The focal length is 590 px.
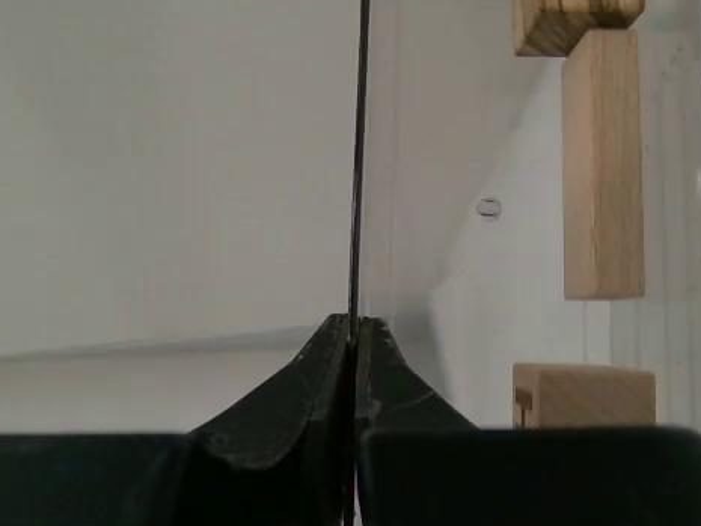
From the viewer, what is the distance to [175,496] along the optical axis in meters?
0.033

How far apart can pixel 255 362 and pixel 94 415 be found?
0.544ft

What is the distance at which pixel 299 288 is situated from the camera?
541mm

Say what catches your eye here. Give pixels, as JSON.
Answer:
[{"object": "clear plastic box", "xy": [463, 73]}]

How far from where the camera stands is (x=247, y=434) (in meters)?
0.076

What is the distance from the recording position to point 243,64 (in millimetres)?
316

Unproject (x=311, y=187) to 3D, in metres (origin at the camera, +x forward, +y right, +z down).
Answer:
(0.415, -0.027, -0.053)

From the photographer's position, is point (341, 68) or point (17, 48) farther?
point (341, 68)

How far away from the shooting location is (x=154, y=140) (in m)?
0.353

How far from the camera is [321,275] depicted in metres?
0.525

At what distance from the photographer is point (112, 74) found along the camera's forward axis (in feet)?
1.011

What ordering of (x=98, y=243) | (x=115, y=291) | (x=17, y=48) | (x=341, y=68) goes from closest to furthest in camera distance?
(x=17, y=48) < (x=341, y=68) < (x=98, y=243) < (x=115, y=291)

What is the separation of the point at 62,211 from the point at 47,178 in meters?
0.034

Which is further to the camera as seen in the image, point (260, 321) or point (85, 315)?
point (260, 321)

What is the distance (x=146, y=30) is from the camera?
0.950 ft

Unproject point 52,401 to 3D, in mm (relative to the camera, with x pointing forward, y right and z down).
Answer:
(595, -296, 138)

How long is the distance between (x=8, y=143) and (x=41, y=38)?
0.080 meters

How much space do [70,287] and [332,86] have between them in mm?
277
